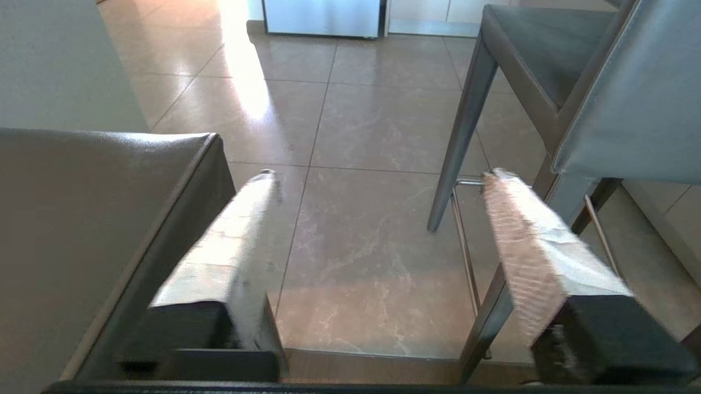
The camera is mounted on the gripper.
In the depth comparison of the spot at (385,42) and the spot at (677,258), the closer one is the spot at (677,258).
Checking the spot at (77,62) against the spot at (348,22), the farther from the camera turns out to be the spot at (348,22).
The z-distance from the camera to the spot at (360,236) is 955 mm.
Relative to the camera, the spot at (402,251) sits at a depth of 923 mm.
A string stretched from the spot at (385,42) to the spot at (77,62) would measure 1473 mm.
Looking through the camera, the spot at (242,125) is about 1312 mm away.
